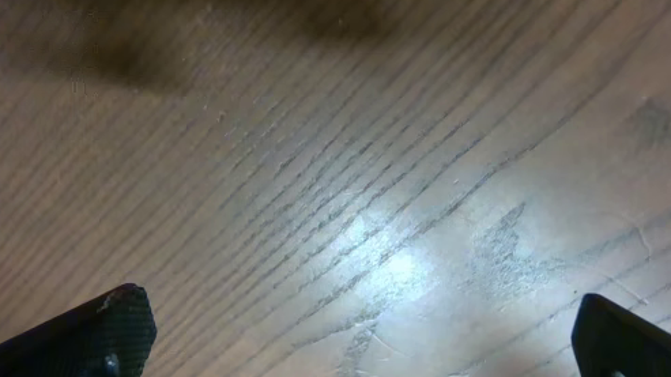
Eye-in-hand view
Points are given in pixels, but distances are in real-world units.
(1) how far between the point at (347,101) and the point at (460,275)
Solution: ~8 cm
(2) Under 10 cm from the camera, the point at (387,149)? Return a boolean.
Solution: False
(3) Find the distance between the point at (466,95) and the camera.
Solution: ~14 cm
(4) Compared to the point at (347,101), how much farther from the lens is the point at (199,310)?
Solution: ~3 cm
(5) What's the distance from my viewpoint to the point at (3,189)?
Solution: ~16 cm
